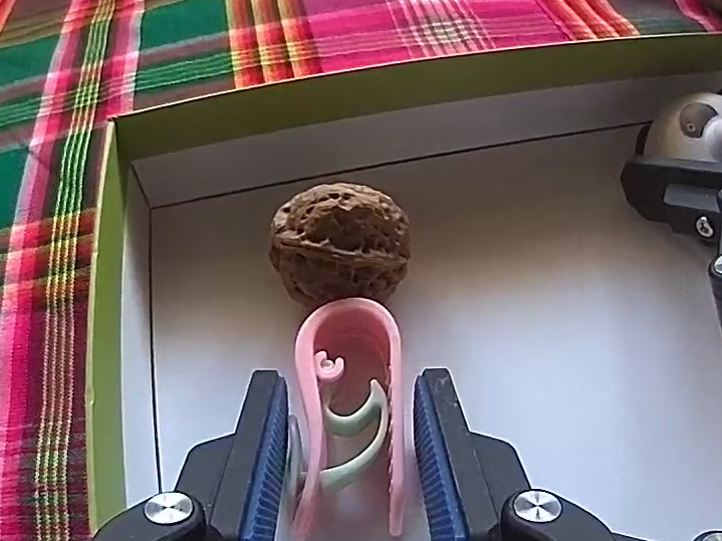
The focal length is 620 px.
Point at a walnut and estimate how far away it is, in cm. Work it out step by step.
Pixel: (338, 240)
Edge pixels: (270, 245), (409, 245)
Apparent size = 409 - 270 = 139 px
True size ≈ 3.0 cm
Distance from the camera = focal length * true size / apparent size = 620 * 3.0 / 139 = 13.4 cm
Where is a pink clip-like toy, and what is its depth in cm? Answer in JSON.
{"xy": [349, 344], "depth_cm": 12.9}
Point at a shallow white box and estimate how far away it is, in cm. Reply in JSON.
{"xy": [567, 317], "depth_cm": 14.2}
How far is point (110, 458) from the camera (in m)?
0.10
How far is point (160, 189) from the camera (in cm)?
16.3
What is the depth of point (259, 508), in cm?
8.3
